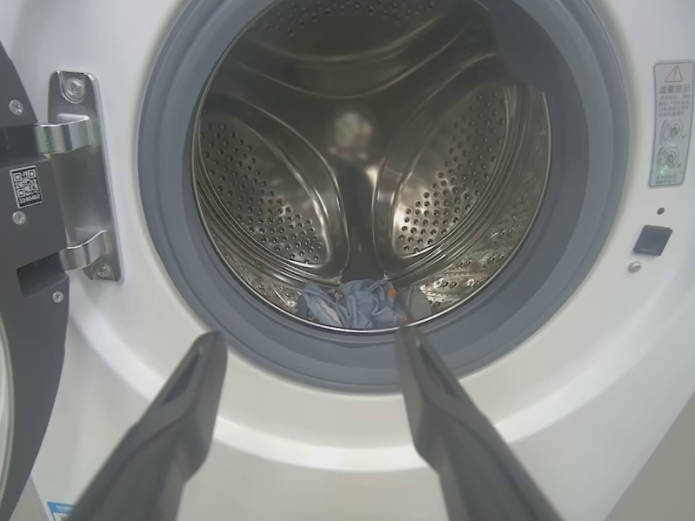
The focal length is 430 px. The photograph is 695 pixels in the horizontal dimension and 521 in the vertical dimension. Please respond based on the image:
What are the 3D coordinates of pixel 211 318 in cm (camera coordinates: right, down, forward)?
(-10.7, 4.7, 33.2)

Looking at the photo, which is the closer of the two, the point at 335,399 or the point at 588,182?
the point at 588,182

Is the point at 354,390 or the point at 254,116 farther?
the point at 254,116

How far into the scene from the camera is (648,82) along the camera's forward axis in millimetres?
283

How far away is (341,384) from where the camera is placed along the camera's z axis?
0.370m

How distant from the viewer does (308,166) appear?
0.645m

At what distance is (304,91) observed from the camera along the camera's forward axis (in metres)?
0.602

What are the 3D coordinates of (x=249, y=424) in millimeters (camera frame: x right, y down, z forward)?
(-90, 151, 377)

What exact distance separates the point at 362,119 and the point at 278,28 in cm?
16.0

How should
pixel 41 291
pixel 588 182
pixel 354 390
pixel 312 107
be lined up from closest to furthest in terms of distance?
pixel 41 291 → pixel 588 182 → pixel 354 390 → pixel 312 107

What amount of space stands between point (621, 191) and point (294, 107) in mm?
434

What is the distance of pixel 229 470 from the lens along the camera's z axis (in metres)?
0.377

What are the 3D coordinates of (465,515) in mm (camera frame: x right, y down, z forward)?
(19, 40, 64)

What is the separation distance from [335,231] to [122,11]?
0.466 metres

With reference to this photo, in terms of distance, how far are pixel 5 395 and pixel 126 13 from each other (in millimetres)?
220

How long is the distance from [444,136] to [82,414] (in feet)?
1.863

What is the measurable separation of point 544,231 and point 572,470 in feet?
0.792

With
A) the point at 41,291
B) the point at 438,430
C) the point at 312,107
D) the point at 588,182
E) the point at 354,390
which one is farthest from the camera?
the point at 312,107

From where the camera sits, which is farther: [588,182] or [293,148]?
[293,148]

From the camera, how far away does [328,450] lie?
0.391 meters

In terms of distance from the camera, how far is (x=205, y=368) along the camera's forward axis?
0.087m

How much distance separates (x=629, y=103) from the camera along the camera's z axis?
28.9cm

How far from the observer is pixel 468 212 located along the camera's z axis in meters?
0.690
